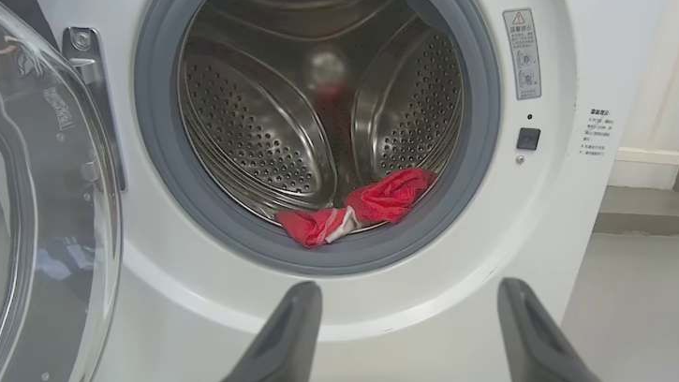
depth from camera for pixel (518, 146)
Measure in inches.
Somewhere near 18 in.

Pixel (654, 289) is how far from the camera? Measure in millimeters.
Roughly 976 mm.

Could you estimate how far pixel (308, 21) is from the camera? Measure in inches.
That's 28 in.

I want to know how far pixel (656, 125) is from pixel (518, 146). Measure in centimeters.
About 114 cm.

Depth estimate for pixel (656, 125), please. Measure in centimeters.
Approximately 128 cm.

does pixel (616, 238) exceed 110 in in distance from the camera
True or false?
false

